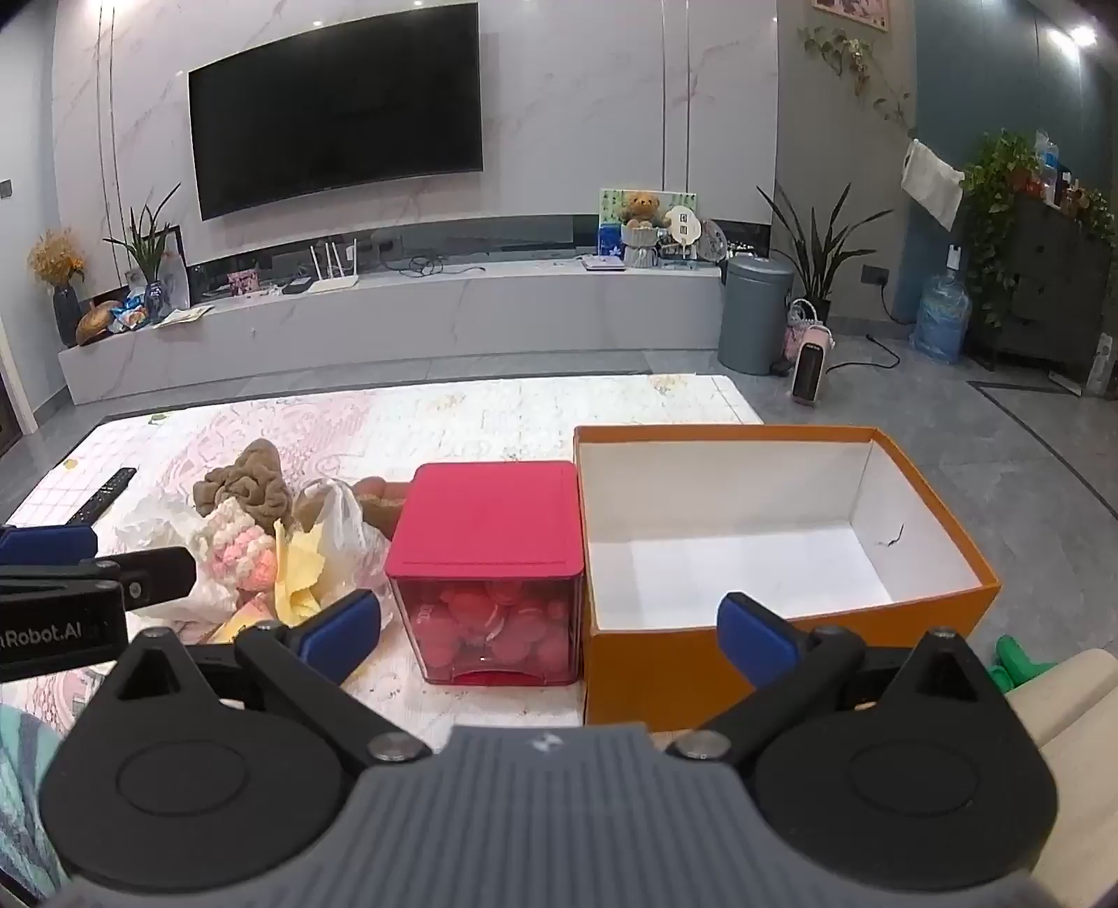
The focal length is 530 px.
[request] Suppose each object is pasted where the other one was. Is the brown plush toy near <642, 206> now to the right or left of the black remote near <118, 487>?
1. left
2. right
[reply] 1. left
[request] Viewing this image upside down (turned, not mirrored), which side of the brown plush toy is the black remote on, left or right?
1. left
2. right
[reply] 2. right
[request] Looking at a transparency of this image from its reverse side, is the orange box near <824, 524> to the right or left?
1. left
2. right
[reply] 1. left
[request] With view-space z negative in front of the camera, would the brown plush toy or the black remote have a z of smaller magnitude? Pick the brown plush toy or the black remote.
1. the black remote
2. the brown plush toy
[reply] 1. the black remote
